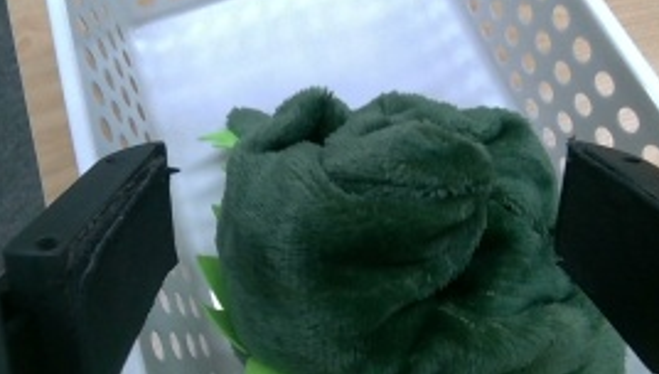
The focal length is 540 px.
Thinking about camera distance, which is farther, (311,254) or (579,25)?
(579,25)

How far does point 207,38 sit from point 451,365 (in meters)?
0.182

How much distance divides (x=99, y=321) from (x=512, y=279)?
0.109 m

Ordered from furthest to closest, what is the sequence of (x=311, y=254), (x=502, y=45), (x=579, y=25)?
(x=502, y=45) > (x=579, y=25) > (x=311, y=254)

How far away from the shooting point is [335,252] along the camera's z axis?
12.9 cm

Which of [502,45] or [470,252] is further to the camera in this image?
[502,45]

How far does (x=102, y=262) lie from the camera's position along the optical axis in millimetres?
71

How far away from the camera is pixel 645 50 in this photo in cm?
25.2

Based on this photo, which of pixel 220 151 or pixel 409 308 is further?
pixel 220 151

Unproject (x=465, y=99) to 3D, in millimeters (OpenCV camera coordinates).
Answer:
(61, -39, 240)

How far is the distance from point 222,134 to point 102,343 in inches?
6.54

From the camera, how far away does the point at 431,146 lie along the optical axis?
0.134 metres

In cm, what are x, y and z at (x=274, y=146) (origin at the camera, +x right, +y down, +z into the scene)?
(-1.6, -1.2, 15.3)

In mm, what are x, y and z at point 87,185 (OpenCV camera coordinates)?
(-37, 0, 81)

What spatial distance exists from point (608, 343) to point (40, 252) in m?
0.158

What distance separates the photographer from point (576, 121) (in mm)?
199

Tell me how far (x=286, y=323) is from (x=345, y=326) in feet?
0.047

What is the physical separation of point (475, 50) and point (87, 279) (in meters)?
0.217

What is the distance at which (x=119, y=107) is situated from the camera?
0.633ft

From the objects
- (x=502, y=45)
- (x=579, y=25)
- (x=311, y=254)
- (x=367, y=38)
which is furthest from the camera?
(x=367, y=38)

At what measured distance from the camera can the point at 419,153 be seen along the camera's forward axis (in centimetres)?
13.4

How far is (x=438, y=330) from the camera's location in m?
0.144

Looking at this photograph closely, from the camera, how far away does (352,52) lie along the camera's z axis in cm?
24.7
